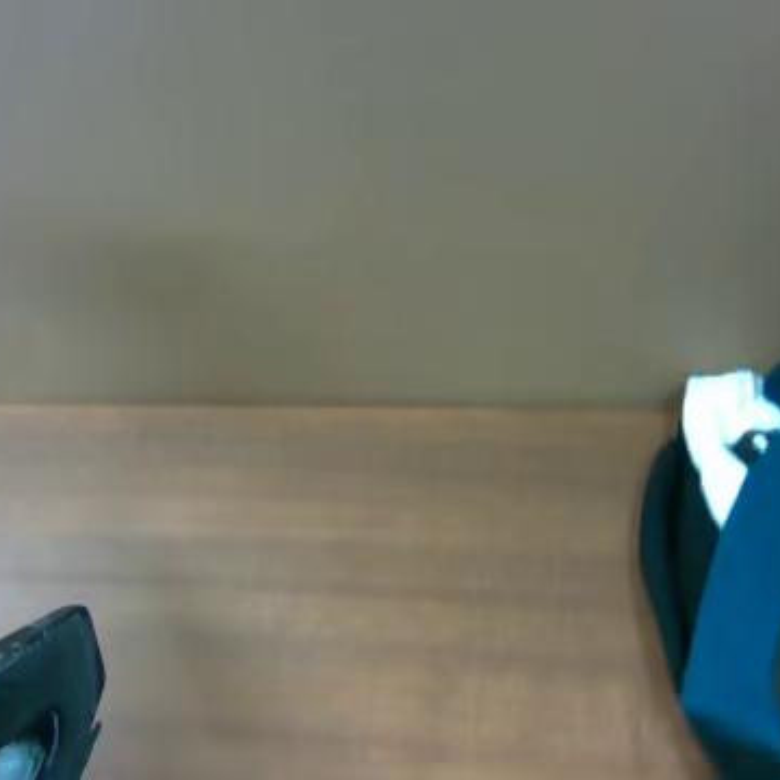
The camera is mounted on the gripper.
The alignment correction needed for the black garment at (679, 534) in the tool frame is 14.9 cm right and 21.3 cm down.
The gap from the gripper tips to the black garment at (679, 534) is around 40.9 cm.
